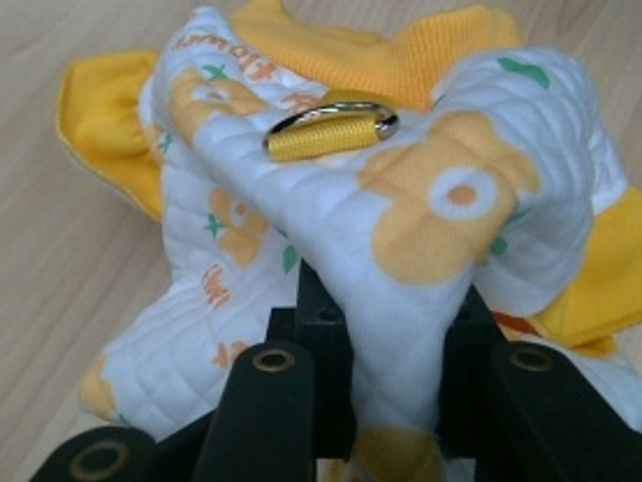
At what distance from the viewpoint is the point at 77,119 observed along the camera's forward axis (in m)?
0.16

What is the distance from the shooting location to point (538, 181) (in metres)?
0.09

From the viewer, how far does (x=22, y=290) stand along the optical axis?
21.2 centimetres

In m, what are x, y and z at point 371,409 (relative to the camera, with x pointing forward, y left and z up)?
(0.081, -0.008, -0.027)

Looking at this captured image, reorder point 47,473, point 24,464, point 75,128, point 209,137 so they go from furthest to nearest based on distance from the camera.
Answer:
point 24,464 → point 75,128 → point 209,137 → point 47,473

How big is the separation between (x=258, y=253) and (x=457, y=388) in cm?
6.2

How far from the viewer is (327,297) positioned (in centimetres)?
8.5

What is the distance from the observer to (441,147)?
88 mm

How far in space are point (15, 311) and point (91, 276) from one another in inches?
1.35

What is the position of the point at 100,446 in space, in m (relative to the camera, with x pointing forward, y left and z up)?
(0.058, 0.026, -0.024)

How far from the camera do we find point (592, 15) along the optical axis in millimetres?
247

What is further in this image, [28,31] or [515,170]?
[28,31]

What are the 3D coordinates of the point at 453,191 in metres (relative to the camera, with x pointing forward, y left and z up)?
(0.084, -0.022, 0.008)

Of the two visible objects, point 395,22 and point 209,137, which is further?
point 395,22

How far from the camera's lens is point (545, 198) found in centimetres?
9.0

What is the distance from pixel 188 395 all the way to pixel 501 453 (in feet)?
0.22

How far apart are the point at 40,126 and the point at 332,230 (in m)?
0.21

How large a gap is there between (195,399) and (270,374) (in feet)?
0.15

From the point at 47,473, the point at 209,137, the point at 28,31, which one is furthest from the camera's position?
the point at 28,31

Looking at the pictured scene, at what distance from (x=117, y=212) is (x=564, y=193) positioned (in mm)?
186

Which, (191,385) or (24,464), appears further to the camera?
(24,464)

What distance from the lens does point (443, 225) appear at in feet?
0.27

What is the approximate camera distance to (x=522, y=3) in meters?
0.25
